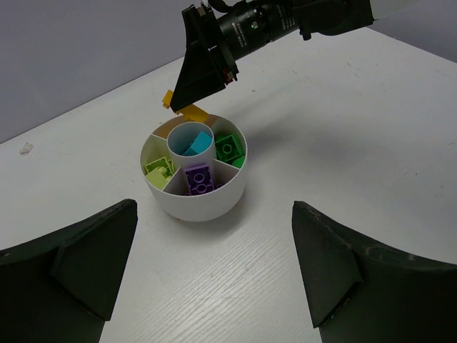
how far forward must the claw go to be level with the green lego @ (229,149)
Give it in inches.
Around 8.1 in.

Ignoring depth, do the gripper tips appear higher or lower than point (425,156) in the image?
Lower.

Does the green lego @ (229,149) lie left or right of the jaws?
Right.

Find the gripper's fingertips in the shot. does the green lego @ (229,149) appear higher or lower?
Higher.

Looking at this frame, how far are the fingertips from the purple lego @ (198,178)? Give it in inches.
Around 8.5 in.

